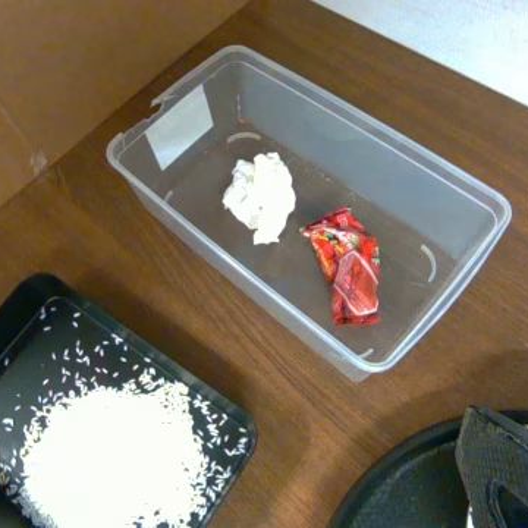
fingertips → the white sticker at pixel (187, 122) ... 17.6 inches
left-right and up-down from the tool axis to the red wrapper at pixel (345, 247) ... 4.1 inches to the right, 4.3 inches down
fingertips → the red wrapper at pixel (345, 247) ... 14.7 inches
